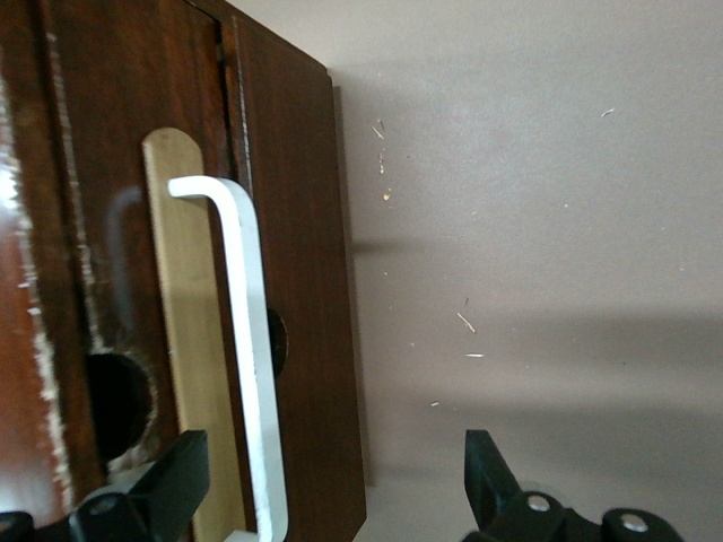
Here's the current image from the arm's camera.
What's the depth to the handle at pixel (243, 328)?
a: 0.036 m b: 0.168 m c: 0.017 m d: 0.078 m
b
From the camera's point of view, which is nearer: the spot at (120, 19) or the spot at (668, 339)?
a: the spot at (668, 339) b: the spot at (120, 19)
b
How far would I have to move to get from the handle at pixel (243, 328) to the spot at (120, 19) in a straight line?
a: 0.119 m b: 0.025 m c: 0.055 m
a
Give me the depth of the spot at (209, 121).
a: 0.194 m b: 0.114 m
a
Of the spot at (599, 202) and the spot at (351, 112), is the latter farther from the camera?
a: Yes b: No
a
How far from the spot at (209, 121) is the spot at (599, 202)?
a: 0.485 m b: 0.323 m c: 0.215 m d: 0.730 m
c
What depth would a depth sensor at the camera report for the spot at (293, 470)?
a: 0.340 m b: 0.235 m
b
